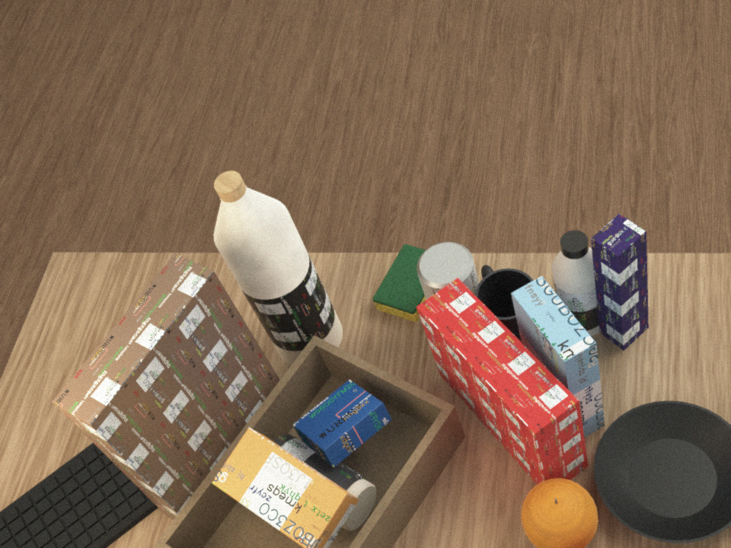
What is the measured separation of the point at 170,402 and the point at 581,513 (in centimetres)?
43.1

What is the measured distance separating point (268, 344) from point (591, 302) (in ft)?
1.37

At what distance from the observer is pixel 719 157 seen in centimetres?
229.3

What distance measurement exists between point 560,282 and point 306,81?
68.77 inches

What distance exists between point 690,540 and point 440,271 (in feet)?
1.28

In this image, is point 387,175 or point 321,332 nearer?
point 321,332

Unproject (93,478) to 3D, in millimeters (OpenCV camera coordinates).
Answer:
(-332, 249, 1245)

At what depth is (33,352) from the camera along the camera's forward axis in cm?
140.2

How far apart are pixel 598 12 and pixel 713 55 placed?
331 mm

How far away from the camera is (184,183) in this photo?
264.3cm

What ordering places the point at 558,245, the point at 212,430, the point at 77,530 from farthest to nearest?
1. the point at 558,245
2. the point at 77,530
3. the point at 212,430

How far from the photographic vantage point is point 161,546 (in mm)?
1103

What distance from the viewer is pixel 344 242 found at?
240.5 centimetres

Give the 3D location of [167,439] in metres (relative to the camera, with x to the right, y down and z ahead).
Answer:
(-0.206, 0.172, 1.061)

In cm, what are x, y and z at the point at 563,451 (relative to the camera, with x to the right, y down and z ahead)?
(20.4, 18.4, 105.7)

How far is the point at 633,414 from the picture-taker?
1.12m

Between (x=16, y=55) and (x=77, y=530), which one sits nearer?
(x=77, y=530)

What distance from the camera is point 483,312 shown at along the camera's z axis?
1.08 m

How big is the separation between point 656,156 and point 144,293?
63.19 inches

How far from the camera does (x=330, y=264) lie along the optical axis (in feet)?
4.49

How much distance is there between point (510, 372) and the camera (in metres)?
1.04

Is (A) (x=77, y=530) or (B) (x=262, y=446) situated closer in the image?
(B) (x=262, y=446)

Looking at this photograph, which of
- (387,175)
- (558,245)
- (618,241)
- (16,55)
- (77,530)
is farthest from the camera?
(16,55)
